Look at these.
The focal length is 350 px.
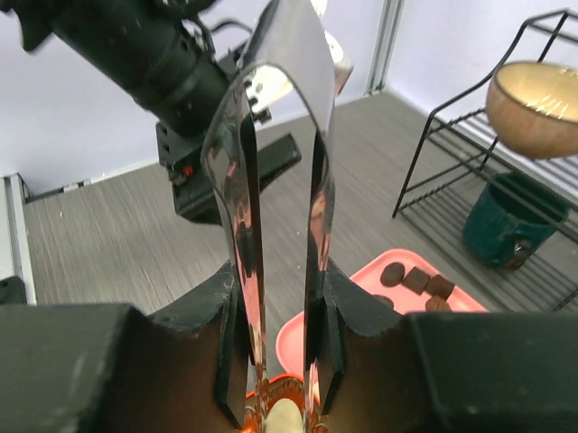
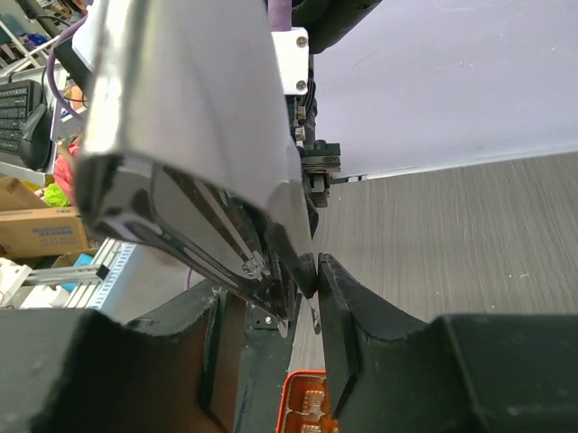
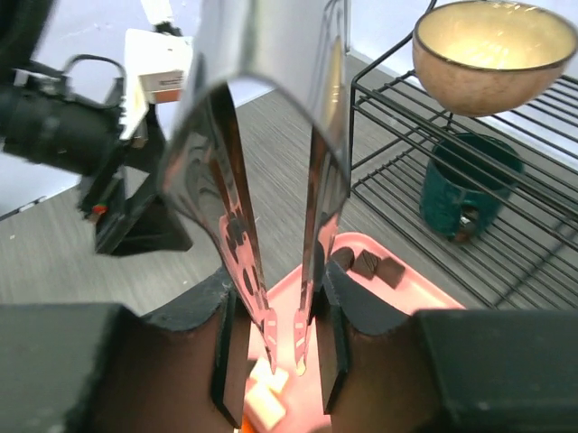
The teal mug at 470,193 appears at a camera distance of 33.2cm.
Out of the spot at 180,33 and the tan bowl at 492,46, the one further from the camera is the tan bowl at 492,46.
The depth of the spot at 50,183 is 59.5cm.
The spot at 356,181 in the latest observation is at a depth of 48.4cm.
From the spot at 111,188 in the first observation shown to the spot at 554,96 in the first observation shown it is 58.6cm.
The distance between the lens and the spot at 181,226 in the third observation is 30.3cm.
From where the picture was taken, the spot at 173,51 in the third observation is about 22.2cm away.
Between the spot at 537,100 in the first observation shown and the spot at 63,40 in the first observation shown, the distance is 43.6cm.
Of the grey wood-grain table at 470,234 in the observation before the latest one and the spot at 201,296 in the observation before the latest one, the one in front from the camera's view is the spot at 201,296 in the observation before the latest one.
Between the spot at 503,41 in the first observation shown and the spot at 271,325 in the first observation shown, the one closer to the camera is the spot at 271,325 in the first observation shown.
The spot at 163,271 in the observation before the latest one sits 77.3cm from the camera.
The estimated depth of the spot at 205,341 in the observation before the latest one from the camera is 6.6cm.
